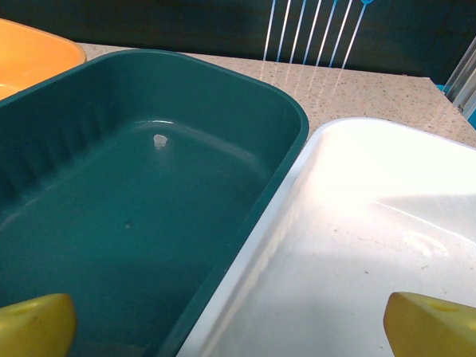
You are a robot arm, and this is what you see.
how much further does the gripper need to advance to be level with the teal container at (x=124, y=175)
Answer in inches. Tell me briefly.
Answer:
Looks like 5.9 inches.
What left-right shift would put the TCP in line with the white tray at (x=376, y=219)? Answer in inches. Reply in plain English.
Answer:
4.4 inches right to line up with the white tray at (x=376, y=219).
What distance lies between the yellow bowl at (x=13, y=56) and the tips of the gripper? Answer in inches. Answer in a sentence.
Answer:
I'd put it at 12.7 inches.
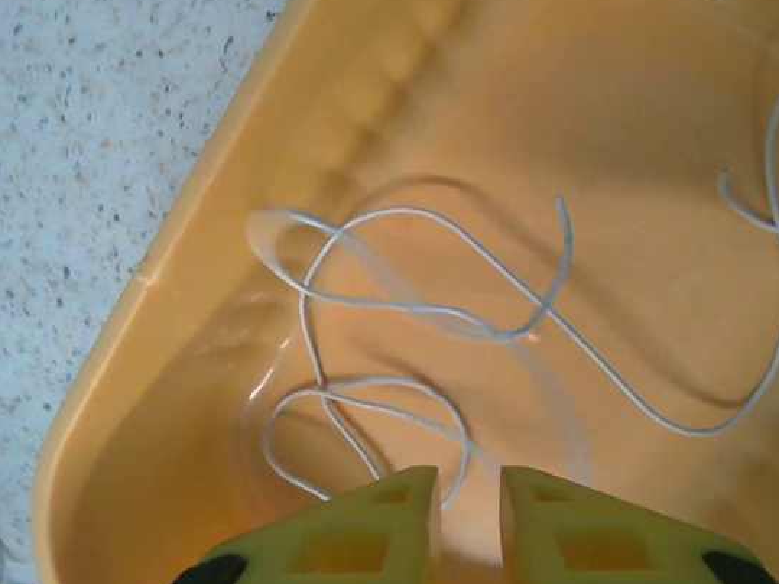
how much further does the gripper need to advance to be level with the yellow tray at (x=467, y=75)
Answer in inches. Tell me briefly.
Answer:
Looks like 4.4 inches.
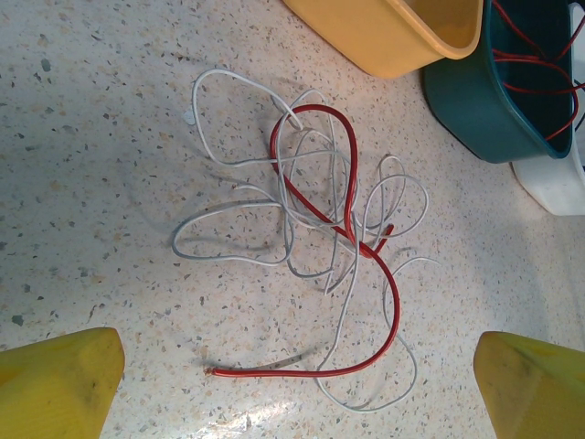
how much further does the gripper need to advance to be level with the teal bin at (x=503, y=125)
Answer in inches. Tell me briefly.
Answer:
Looks like 9.0 inches.
